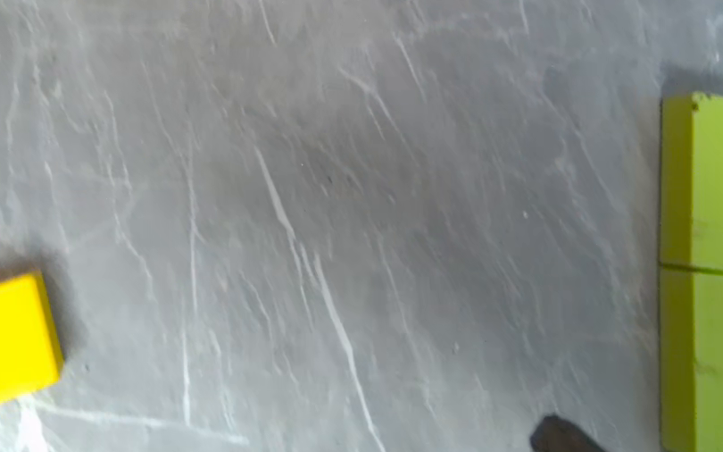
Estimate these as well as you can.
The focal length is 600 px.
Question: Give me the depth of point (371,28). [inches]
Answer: 8.8 in.

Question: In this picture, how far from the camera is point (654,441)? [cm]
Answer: 26.3 cm.

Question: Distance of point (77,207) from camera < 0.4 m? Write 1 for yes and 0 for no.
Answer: 1

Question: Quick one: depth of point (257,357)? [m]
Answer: 0.212 m.

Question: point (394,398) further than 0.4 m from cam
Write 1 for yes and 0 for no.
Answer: 0

